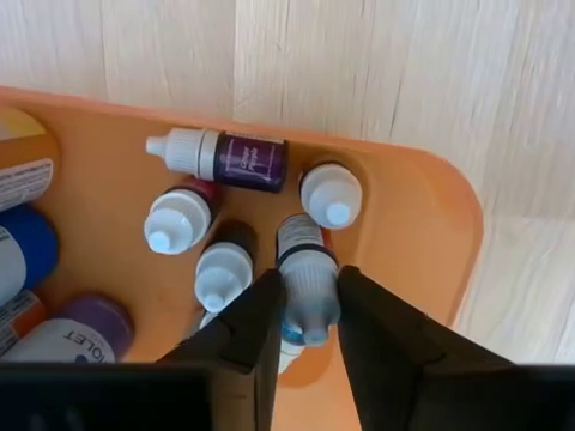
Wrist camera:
> Find the depth of the orange tray seen at (436, 240).
154 millimeters
> Roughly how much farther back than the blue dropper bottle seen at (307, 297) is the spot at pixel (55, 68)?
42 millimeters
> Is the spot at pixel (392, 176) out past 70 millimeters from the camera? (yes/no)
Yes
> Tell me the distance from the viewpoint to the spot at pixel (194, 115).
141 millimeters
> Which has the lower depth value, the spot at pixel (434, 211) or the spot at pixel (330, 406)?
The spot at pixel (434, 211)
